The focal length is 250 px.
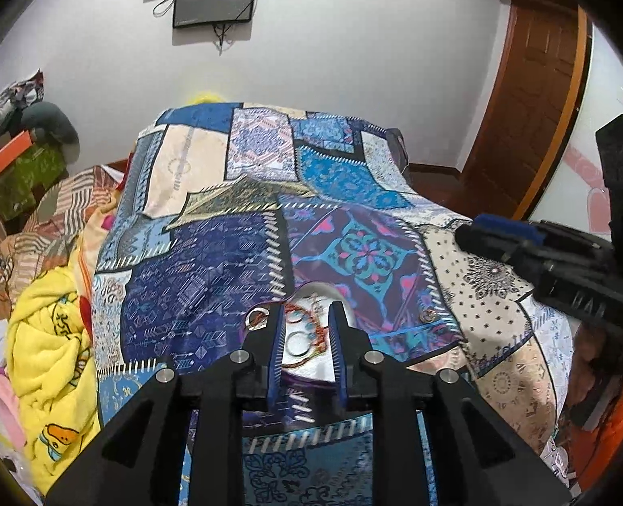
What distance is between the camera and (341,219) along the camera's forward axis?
326 mm

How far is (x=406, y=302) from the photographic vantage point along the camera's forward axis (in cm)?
27.8

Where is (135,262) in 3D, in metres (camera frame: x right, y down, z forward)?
(-0.239, 0.014, 0.274)

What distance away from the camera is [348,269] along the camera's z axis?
284 millimetres

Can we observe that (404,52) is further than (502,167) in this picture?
No

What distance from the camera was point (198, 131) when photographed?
0.52 meters

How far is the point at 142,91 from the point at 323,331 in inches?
58.03

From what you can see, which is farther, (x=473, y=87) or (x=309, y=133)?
(x=473, y=87)

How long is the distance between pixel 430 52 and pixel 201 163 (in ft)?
5.49

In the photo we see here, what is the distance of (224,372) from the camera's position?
0.233 feet

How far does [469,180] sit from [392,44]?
4.428 ft

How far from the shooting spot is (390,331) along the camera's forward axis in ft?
0.81

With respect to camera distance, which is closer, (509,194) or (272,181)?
(272,181)

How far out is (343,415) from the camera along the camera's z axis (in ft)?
0.57

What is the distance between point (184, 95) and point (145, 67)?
31.0 centimetres

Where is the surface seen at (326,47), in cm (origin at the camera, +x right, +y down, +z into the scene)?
(8.7, -114.1, 102.2)

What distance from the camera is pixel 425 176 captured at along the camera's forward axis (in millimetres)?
1870
